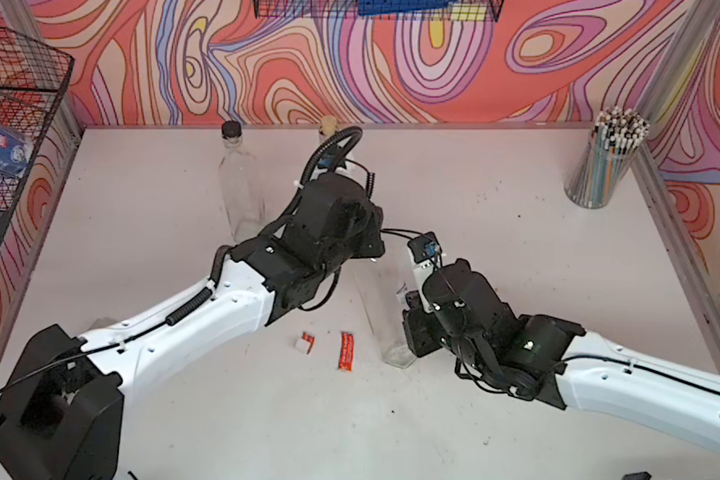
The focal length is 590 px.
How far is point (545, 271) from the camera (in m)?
1.02
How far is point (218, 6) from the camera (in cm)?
105.8
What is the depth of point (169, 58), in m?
1.14
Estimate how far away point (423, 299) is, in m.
0.64
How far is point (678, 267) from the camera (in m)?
1.04
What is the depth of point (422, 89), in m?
1.21
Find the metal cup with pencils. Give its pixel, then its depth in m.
(615, 136), 0.970 m
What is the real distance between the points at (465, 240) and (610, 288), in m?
0.25
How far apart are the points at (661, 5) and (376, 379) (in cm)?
82.4
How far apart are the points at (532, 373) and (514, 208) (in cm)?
56.7
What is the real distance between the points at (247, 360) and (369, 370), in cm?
18.9
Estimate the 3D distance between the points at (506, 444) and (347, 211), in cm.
45.8
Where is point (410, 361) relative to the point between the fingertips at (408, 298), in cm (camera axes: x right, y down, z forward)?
0.8, 10.3, 4.5
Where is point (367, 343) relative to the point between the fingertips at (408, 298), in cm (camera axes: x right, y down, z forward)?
-5.3, 8.8, 9.1
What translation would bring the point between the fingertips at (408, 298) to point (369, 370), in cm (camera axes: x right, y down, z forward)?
-5.1, 12.2, 6.6
